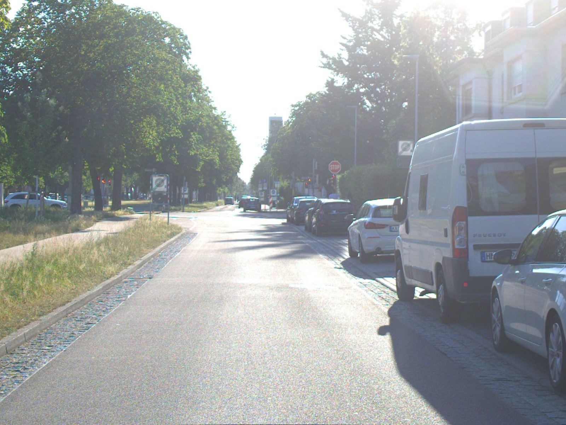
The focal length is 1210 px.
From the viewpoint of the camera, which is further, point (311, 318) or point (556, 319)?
point (311, 318)

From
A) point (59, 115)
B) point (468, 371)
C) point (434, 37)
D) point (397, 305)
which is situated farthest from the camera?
point (434, 37)

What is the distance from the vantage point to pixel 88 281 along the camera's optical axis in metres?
19.3

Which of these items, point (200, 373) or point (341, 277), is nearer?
point (200, 373)

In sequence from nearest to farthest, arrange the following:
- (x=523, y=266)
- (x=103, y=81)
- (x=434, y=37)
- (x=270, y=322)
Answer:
(x=523, y=266)
(x=270, y=322)
(x=103, y=81)
(x=434, y=37)

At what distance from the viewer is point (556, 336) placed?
32.4ft

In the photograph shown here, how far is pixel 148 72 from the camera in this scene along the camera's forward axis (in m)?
57.6

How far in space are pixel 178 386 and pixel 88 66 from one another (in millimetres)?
48956

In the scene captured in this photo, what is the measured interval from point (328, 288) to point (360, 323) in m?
5.59

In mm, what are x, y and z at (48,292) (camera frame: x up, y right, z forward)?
(-1109, -3269, 16841)

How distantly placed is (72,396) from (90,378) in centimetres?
94

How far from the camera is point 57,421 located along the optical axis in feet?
25.7

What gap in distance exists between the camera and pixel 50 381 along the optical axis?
31.7 feet

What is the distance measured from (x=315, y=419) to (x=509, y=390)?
228cm

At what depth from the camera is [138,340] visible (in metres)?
12.4

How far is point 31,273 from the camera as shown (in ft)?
64.3

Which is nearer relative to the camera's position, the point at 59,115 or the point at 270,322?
the point at 270,322

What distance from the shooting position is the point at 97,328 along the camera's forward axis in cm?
1368

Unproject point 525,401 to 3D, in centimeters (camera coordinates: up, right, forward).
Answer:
(-141, 182, 915)

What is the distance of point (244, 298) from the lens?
706 inches

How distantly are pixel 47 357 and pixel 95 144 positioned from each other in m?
47.1

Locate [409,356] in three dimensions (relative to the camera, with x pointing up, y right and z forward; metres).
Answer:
(-1.35, 1.20, 11.54)

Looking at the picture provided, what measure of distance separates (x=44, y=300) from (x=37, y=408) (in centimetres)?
790
